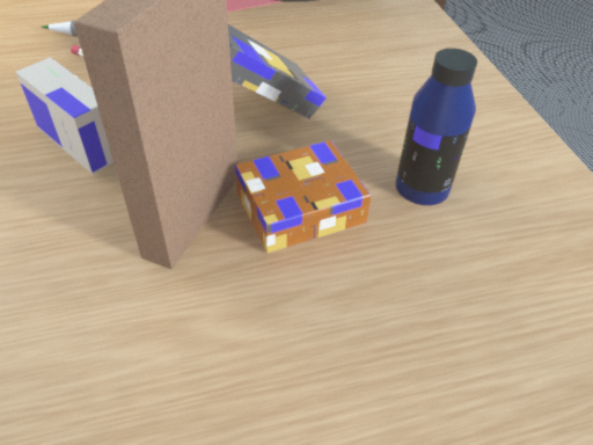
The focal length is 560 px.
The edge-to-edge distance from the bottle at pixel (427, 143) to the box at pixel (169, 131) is 5.4 in.
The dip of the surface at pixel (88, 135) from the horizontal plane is 90°.
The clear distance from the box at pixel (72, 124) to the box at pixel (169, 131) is 3.1 in.
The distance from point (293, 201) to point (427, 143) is 4.4 in.
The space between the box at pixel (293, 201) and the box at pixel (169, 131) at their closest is 0.3 in.
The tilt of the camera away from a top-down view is 43°.
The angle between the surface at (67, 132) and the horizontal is 90°.
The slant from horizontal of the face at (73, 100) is 0°.
